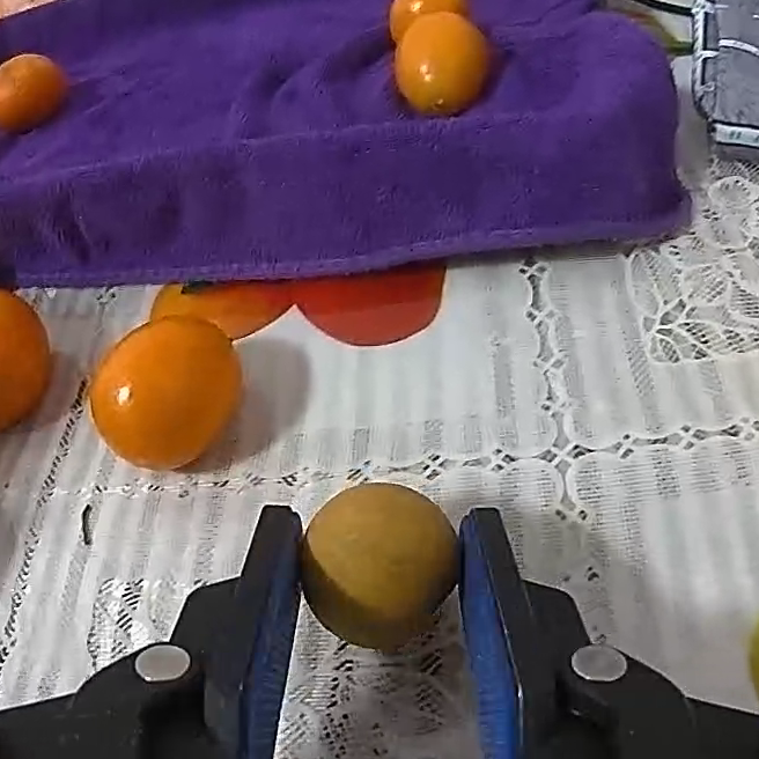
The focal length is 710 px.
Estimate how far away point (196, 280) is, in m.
0.198
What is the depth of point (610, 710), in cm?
6.6
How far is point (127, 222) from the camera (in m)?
0.192
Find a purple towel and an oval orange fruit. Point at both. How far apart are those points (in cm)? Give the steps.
Purple towel: at (189, 189), depth ≈ 18.3 cm
Oval orange fruit: at (169, 388), depth ≈ 14.6 cm
Offset across the image ≈ 5.1 cm
Depth offset = 18.3 - 14.6 = 3.7 cm
Distance = sqrt(offset across the image^2 + depth offset^2) = sqrt(5.1^2 + 3.7^2) = 6.3 cm
